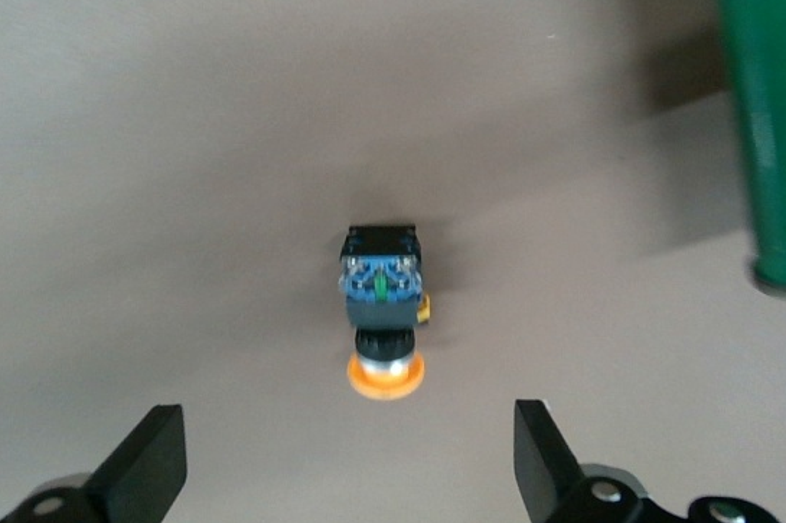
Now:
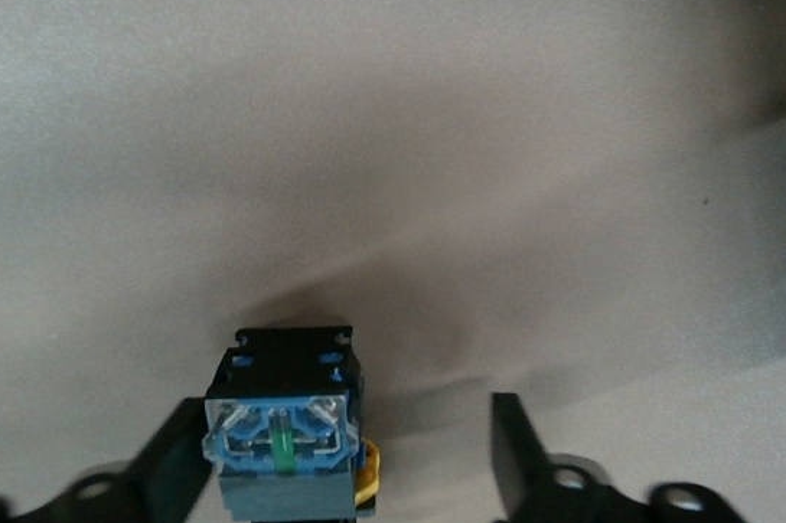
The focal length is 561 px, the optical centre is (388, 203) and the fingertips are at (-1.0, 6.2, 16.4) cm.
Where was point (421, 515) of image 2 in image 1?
[449, 341]
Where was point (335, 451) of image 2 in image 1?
[408, 290]
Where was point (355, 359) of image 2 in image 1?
[417, 243]
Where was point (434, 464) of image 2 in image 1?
[458, 311]
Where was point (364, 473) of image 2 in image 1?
[421, 306]
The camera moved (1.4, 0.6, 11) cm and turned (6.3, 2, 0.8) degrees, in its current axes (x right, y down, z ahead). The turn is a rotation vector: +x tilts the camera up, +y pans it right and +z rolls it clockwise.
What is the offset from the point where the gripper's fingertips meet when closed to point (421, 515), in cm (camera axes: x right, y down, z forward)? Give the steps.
Same point in image 1: (449, 341)
Lens distortion: small
Without the rotation = (449, 341) rotated by (-6.3, -2, -0.8) degrees = (433, 407)
Disparity in y = 407 - 515 = -108 px
Pixels from centre = 407 - 203 = 204 px
Depth = (focal length × move down - pixels from centre × move ahead) / disparity = (561 × 0.6 - 204 × 11) / (-108) = (336.6 - 2244) / (-108) = -1907.4 / (-108) = 17.7 cm
Right of the camera = (x - centre x) × depth / focal length = (421 - 388) × 17.7 / 561 = 1.0 cm
Down from the camera = (y - centre y) × depth / focal length = (515 - 203) × 17.7 / 561 = 9.8 cm
Offset = (right, down, depth) - fingertips = (1.0, 9.8, 17.7) - (-1.0, 6.2, 16.4) = (2.0, 3.6, 1.3) cm
If I closed now, would that point be between the fingertips? no
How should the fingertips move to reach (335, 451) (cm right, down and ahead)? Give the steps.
Same point in image 1: (408, 290)
Lens distortion: small
Without the rotation = (408, 290) rotated by (-6.3, -2, -0.8) degrees = (390, 354)
Disparity in y = 354 - 451 = -97 px
Pixels from centre = 354 - 203 = 151 px
Depth = (focal length × move down - pixels from centre × move ahead) / disparity = (561 × 0.6 - 151 × 11) / (-97) = (336.6 - 1661) / (-97) = -1324.4 / (-97) = 13.7 cm
Right of the camera = (x - centre x) × depth / focal length = (335 - 388) × 13.7 / 561 = -1.3 cm
Down from the camera = (y - centre y) × depth / focal length = (451 - 203) × 13.7 / 561 = 6.1 cm
Offset = (right, down, depth) - fingertips = (-1.3, 6.1, 13.7) - (-1.0, 6.2, 16.4) = (-0.3, -0.1, -2.7) cm
If I closed now, would that point be between the fingertips? maybe
